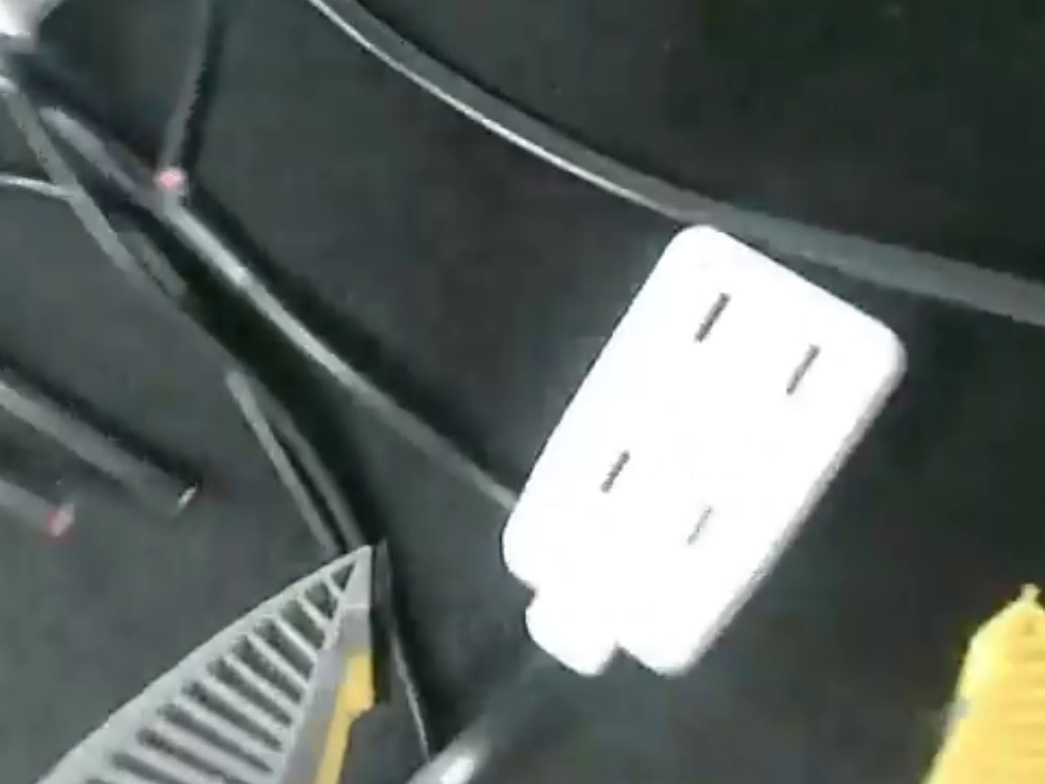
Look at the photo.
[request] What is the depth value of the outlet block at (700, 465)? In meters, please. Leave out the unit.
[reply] 0.131
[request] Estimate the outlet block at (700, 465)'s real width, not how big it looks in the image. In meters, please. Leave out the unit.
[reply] 0.034
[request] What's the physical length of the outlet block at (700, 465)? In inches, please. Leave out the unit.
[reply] 2.4
